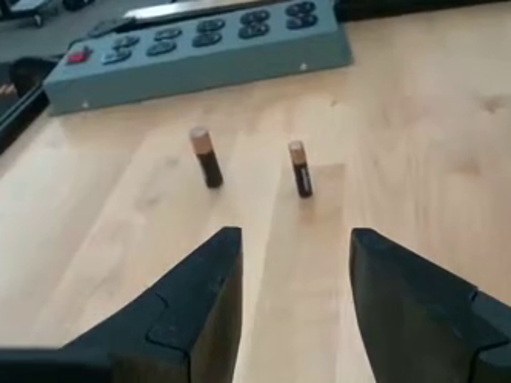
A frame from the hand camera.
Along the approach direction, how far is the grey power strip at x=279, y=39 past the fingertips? 43.1 cm.
